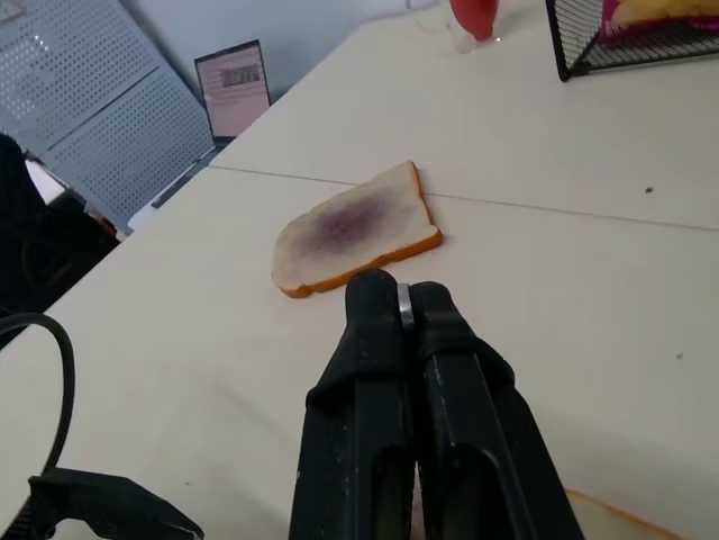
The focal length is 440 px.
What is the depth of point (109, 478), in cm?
17.6
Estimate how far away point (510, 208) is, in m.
0.295
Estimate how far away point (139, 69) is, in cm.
139.1
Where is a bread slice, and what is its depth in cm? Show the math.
Location: (373, 225)
Edge pixels: (273, 264), (425, 202)
Apparent span = sqrt((425 - 273)**2 + (264 - 202)**2) = 164 px
Physical span ~ 13.3 cm
Distance = focal length * physical span / apparent span = 440 * 13.3 / 164 = 35.7 cm
